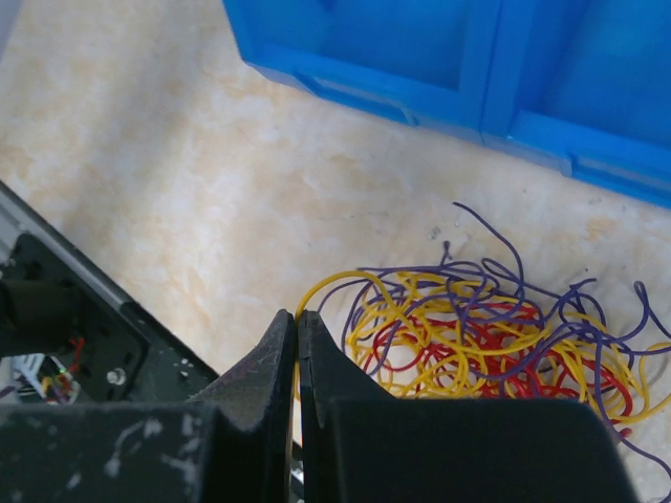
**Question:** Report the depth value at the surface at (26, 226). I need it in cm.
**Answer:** Around 43.5 cm.

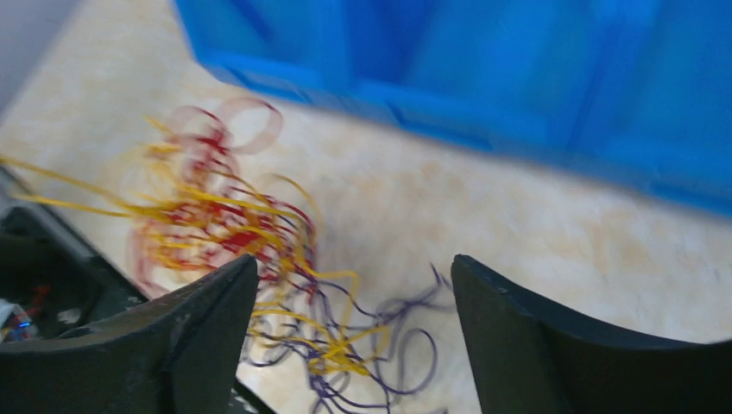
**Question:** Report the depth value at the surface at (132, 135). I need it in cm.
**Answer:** Around 41.1 cm.

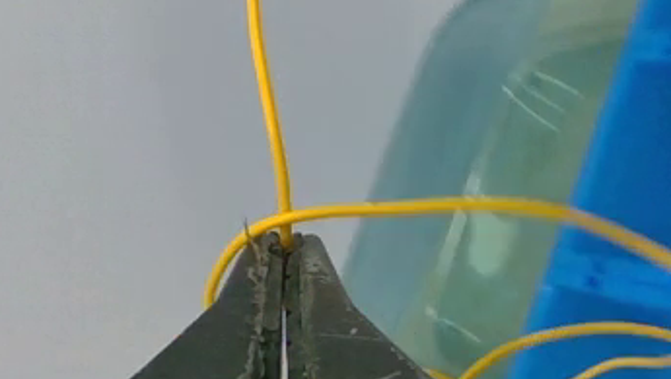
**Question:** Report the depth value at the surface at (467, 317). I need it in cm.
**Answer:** Around 71.8 cm.

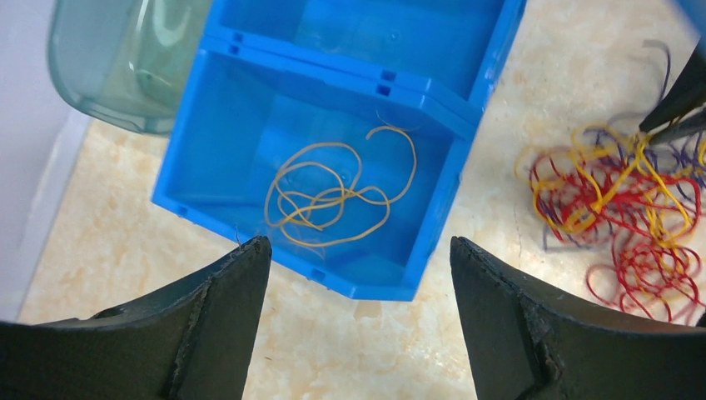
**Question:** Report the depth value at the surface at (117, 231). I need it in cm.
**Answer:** Around 47.6 cm.

